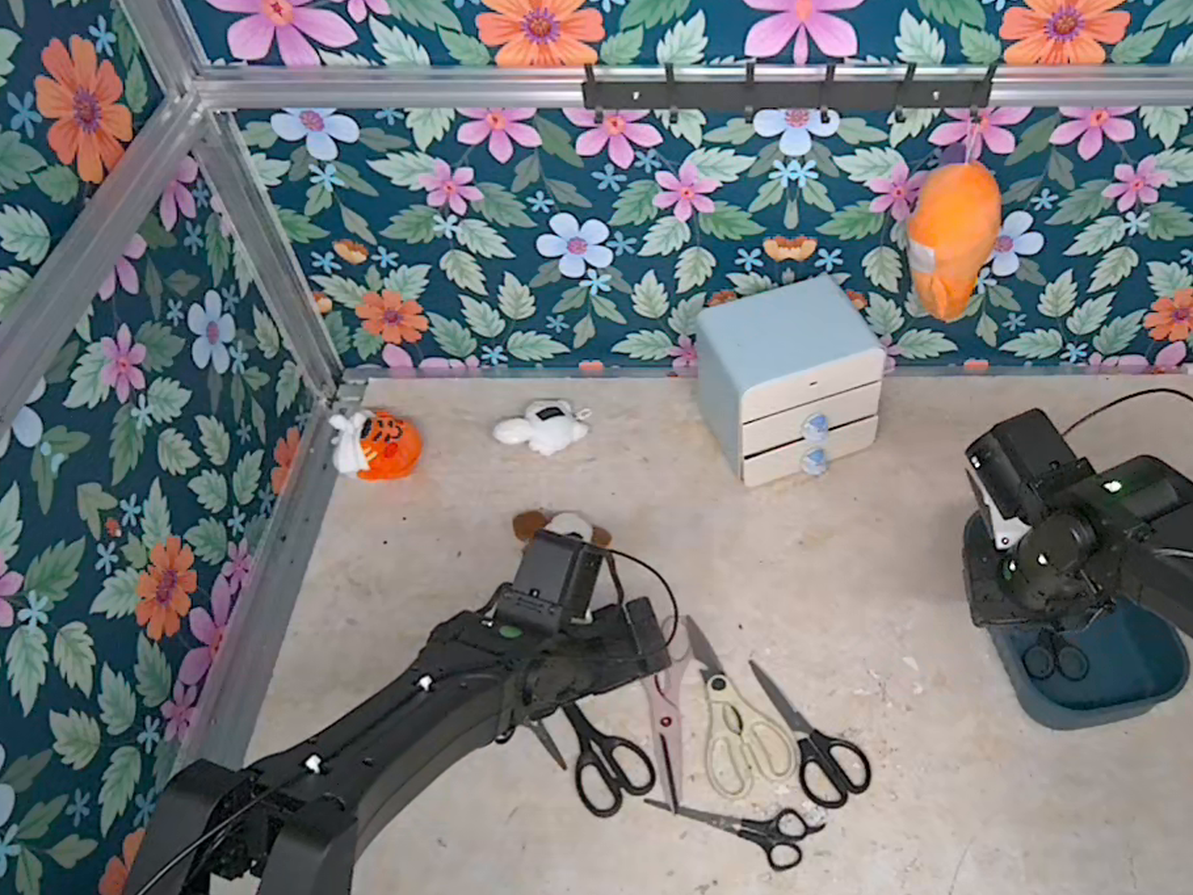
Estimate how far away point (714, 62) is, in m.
0.95
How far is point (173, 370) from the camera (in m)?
0.96
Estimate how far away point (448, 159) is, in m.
1.04
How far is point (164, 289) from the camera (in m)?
0.95
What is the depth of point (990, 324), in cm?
121.8
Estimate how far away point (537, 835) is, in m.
0.87
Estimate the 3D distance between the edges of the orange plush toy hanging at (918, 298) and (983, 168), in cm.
14.8
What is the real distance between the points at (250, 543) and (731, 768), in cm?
62.5
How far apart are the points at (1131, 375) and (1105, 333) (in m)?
0.07
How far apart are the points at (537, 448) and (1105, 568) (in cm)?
71.2
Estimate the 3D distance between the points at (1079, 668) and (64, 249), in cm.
98.7
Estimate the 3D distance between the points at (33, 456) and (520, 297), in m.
0.54
